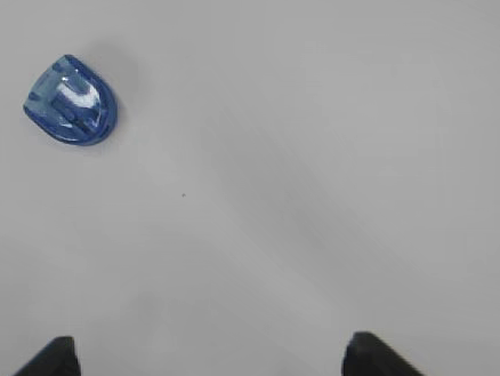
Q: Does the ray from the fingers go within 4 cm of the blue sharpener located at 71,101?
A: No
